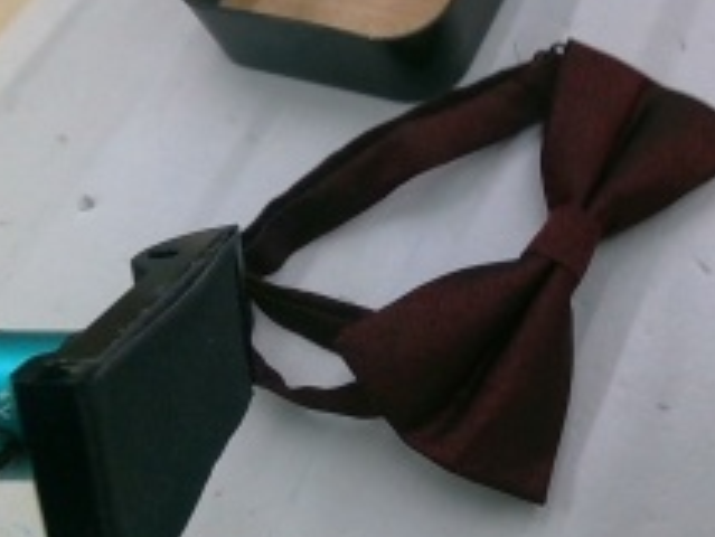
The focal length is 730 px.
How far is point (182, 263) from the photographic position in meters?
0.089

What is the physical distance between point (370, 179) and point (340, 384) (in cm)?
5.7

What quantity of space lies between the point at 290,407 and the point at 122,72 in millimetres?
150

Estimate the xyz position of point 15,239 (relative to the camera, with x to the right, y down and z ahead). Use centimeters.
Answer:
(-11.1, -1.0, 25.6)

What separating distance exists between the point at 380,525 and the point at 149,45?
195 millimetres

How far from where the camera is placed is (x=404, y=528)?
6.96 inches

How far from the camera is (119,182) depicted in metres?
0.254

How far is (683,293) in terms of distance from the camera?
0.178 m

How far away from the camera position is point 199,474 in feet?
0.280

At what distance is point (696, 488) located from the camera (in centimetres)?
15.9

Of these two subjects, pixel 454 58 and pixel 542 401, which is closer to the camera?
pixel 542 401

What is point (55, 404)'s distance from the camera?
65mm

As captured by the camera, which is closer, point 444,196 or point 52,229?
point 444,196

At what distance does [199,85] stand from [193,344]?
196 millimetres

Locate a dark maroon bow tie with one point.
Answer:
(511, 317)

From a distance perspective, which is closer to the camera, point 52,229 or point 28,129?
point 52,229

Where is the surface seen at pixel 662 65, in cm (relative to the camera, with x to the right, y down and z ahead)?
(9.3, -6.2, 20.8)

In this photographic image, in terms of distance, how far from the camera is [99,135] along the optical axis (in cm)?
26.6
